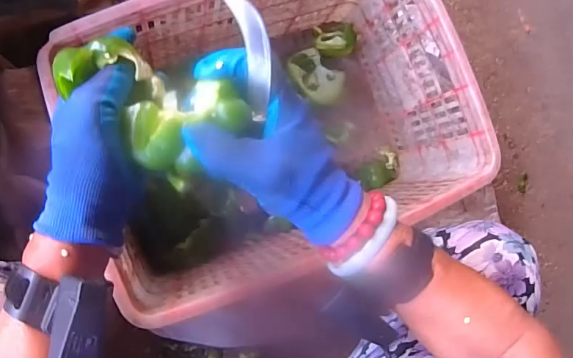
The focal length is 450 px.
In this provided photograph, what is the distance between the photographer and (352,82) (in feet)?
2.57

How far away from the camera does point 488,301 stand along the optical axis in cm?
31.0

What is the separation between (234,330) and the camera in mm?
748

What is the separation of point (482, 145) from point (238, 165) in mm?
419

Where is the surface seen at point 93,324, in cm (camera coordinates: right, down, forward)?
(-11.0, 8.7, 23.8)

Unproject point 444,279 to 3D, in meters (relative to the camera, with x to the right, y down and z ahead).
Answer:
(0.118, 0.075, 0.316)

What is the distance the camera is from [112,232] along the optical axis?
29.4 cm

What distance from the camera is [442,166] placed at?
687 mm

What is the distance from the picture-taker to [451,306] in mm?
309

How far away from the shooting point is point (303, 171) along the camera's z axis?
29.7 centimetres

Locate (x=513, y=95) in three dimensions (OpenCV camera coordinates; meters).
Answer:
(0.527, -0.179, 0.937)

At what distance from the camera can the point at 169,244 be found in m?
0.70

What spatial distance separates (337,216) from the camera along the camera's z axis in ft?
1.02
